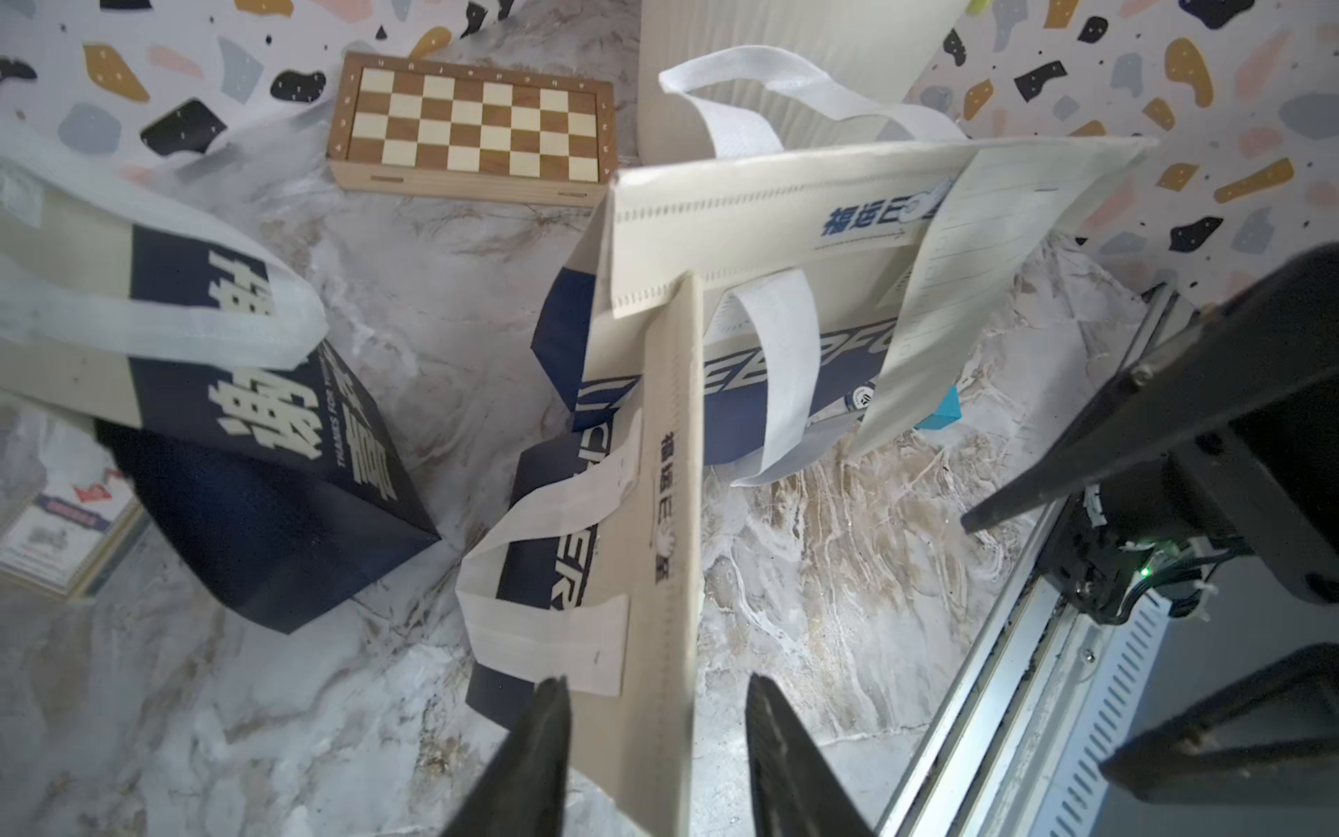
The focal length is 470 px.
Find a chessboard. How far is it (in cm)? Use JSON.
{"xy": [439, 129], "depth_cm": 40.4}
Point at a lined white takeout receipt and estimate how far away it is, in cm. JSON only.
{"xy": [1020, 184], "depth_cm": 15.3}
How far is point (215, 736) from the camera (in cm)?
27.6
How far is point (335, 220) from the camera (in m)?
0.395
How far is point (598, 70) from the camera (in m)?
0.513
